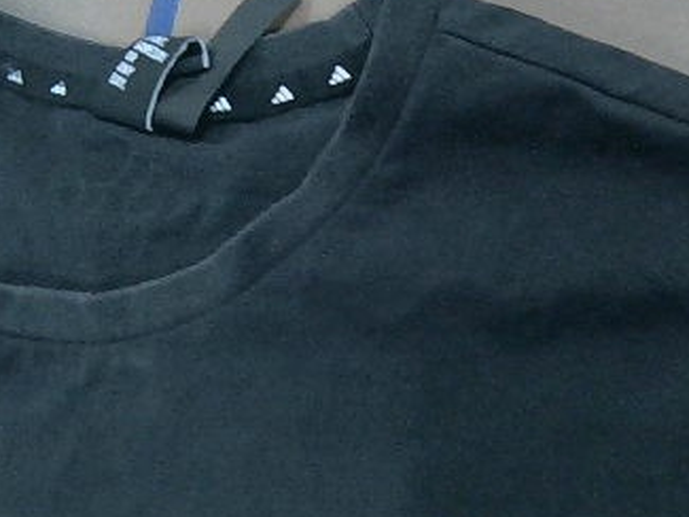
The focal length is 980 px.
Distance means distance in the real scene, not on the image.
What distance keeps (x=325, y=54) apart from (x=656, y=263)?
11.4cm

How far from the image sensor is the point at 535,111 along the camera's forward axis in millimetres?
263

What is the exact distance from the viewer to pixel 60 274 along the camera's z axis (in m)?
0.307

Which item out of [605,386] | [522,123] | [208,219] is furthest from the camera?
[208,219]

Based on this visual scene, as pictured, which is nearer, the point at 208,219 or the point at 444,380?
the point at 444,380

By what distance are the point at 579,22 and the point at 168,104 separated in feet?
0.407

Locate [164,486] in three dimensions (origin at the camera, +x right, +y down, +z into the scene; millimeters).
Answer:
(-51, 65, 279)

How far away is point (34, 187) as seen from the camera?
31.8 centimetres

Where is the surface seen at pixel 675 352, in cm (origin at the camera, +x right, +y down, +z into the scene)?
(8.2, 2.3, 24.1)

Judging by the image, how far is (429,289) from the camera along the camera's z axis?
10.47 inches

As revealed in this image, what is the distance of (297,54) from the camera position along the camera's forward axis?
29.6 centimetres

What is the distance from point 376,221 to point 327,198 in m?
0.016

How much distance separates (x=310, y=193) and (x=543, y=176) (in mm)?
67

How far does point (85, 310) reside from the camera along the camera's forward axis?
297mm

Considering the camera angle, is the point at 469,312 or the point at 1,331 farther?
the point at 1,331

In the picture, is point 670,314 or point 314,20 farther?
point 314,20

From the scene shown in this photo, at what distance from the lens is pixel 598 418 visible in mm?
240

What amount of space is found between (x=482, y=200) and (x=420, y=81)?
0.037 m

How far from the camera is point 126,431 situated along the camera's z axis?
0.940ft

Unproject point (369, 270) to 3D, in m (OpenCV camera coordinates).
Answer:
(0.007, 0.003, 0.273)

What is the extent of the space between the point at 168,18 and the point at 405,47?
0.089 m

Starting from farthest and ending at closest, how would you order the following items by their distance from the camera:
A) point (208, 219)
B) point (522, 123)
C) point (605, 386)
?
point (208, 219)
point (522, 123)
point (605, 386)

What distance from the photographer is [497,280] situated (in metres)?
0.260
